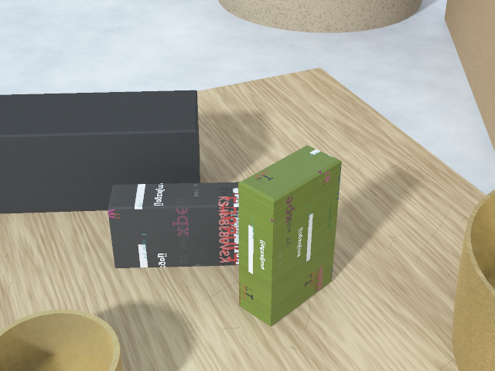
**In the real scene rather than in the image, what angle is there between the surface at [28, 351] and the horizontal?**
~89 degrees

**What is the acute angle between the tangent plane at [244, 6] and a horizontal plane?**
~79 degrees

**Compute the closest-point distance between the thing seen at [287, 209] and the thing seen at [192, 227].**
~0.8 centimetres

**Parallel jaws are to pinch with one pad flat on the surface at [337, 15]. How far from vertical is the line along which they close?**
~79 degrees

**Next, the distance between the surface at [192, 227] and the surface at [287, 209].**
~5.6 centimetres

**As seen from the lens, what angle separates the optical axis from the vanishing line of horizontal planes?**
~33 degrees

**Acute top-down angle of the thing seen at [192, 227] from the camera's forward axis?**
~88 degrees

